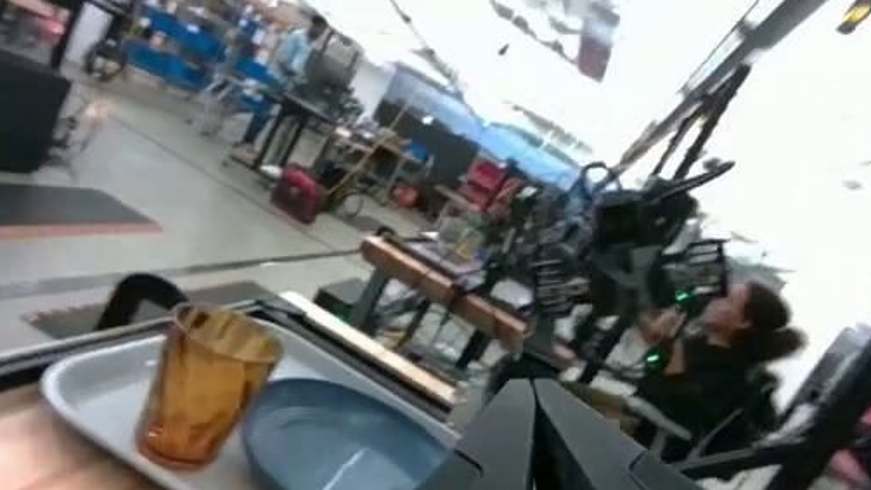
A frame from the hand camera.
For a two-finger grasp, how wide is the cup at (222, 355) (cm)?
approximately 6.9 centimeters

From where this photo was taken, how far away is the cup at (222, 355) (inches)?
approximately 16.2 inches

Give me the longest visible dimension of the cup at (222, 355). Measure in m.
approximately 0.132 meters

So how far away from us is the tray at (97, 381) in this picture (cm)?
approximately 47.9 centimeters

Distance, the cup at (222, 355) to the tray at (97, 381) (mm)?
approximately 158 millimeters

